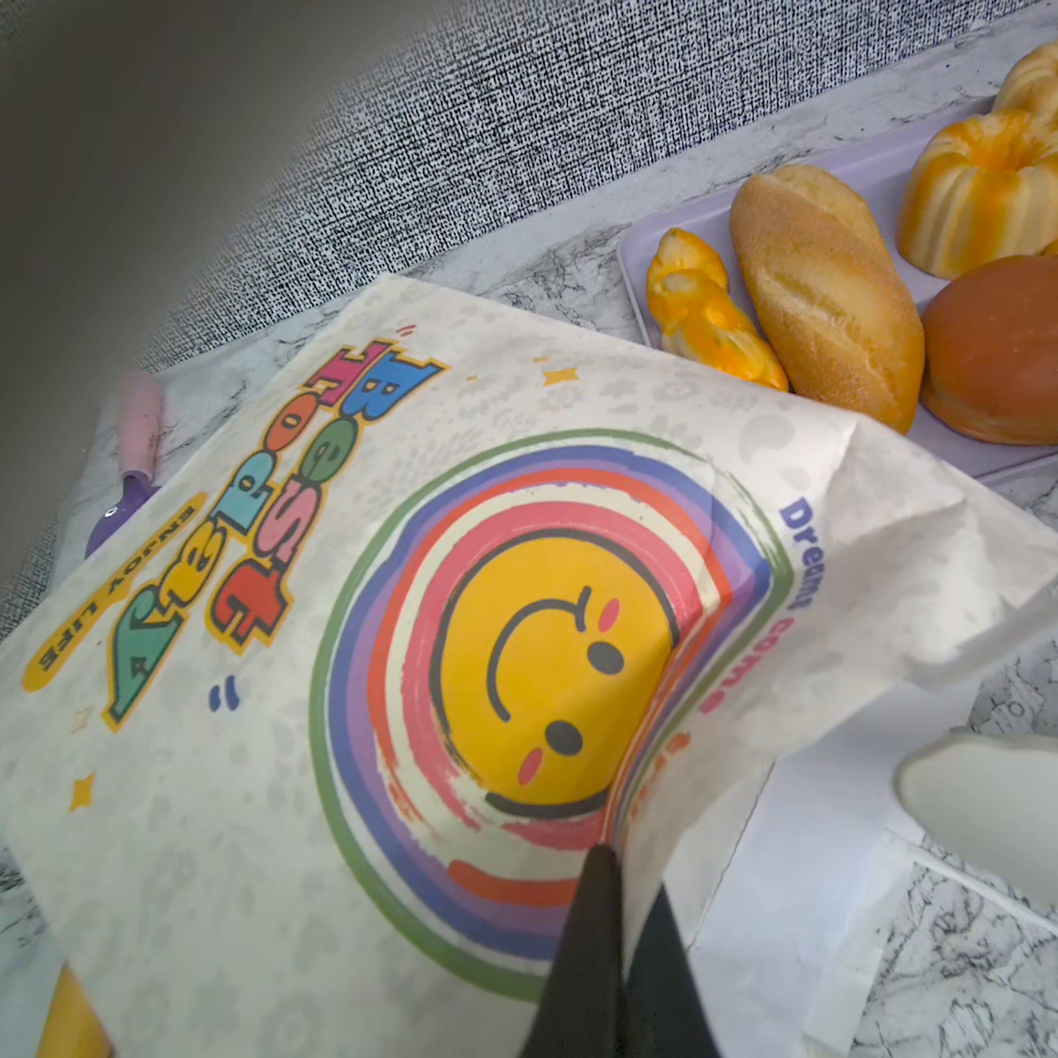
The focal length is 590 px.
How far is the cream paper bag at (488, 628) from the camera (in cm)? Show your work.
True size: about 20.5 cm
Opposite edges: (84, 984), (761, 389)
Apparent size = sqrt((761 - 84)^2 + (984 - 389)^2) = 901 px
Depth = focal length * true size / apparent size = 590 * 20.5 / 901 = 13.4 cm
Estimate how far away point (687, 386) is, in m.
0.156
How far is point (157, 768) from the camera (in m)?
0.152
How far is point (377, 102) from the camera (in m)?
0.433
